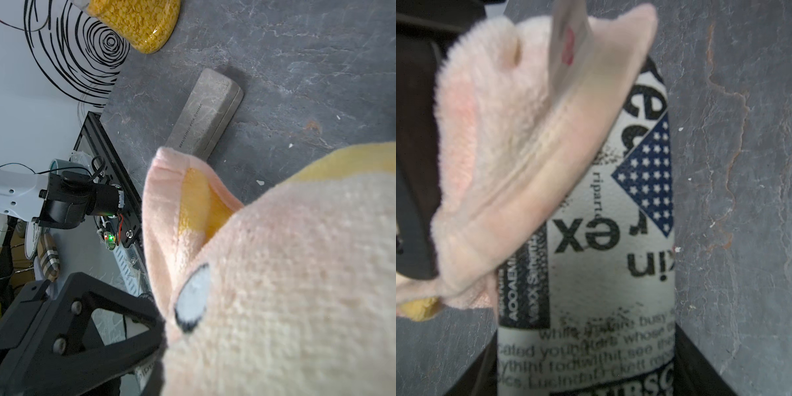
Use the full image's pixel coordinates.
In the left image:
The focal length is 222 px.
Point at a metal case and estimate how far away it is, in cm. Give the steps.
Location: (204, 113)
Edge pixels: (183, 106), (225, 128)
Span in pixels = sqrt((225 - 183)^2 + (128 - 106)^2) = 47 px
True span: about 7.3 cm
Distance = focal length * true span / span in pixels = 222 * 7.3 / 47 = 34.5 cm
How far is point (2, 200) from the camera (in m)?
0.333
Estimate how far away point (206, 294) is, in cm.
5.9
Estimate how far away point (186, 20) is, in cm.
41.1
